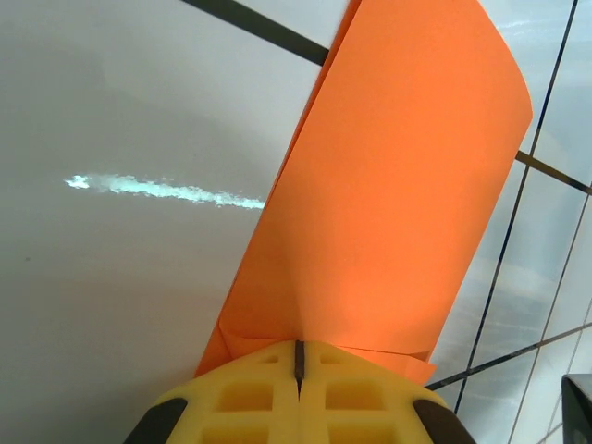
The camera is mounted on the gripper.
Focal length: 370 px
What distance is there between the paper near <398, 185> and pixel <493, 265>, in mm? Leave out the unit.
84
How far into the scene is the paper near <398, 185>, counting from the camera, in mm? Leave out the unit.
104
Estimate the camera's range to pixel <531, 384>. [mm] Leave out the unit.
242
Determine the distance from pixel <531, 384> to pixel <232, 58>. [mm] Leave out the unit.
280
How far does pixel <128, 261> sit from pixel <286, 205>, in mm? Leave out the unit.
34
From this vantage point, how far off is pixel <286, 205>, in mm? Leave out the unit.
82
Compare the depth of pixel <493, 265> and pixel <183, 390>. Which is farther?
pixel <493, 265>
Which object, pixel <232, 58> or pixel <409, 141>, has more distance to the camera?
pixel <409, 141>
